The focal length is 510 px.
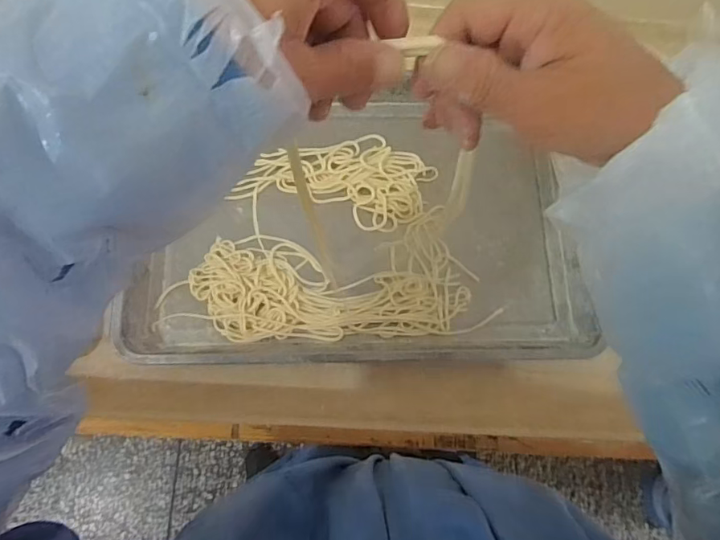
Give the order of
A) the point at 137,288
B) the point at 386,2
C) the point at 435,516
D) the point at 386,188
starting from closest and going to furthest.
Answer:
the point at 386,2 → the point at 435,516 → the point at 137,288 → the point at 386,188

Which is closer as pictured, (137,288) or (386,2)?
(386,2)

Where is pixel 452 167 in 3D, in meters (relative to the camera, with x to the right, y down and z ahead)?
(0.127, -0.142, 0.705)

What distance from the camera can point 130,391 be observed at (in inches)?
22.35

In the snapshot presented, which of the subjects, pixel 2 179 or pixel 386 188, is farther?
pixel 386 188

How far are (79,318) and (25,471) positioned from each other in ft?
0.243

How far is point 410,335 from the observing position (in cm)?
63.7

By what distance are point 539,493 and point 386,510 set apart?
137 millimetres

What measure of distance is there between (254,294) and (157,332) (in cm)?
12.5

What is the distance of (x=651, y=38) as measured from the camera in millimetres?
826

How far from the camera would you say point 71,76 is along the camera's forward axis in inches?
6.05

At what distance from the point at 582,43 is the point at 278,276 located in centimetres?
48.2

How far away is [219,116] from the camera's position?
178 mm

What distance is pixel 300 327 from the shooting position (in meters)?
0.622

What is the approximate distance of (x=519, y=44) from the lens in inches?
8.73

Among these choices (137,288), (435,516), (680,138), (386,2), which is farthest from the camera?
(137,288)

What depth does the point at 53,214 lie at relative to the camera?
16.0cm

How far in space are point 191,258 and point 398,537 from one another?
456 mm

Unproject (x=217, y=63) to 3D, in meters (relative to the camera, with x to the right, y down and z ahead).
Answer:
(-0.048, -0.070, 0.167)

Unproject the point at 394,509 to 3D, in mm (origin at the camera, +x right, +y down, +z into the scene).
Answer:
(21, 153, 327)

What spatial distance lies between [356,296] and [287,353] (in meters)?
0.118

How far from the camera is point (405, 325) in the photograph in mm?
639

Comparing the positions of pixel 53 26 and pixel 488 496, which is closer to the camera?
pixel 53 26
